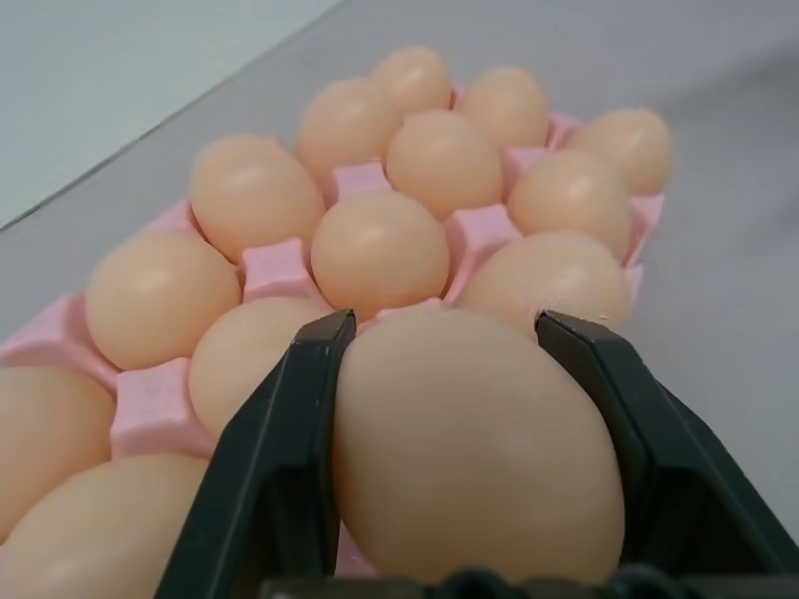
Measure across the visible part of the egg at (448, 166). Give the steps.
True size ≈ 3.9 cm
Edges: (399, 131), (498, 201)
Apparent size = sqrt((498 - 399)^2 + (201 - 131)^2) = 121 px
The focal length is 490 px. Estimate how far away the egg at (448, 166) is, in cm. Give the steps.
Depth = focal length * true size / apparent size = 490 * 3.9 / 121 = 15.8 cm
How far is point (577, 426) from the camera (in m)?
0.068
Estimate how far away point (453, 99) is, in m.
0.197
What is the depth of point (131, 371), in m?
0.115
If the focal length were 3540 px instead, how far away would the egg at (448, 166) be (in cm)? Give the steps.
Depth = focal length * true size / apparent size = 3540 * 3.9 / 121 = 114.1 cm
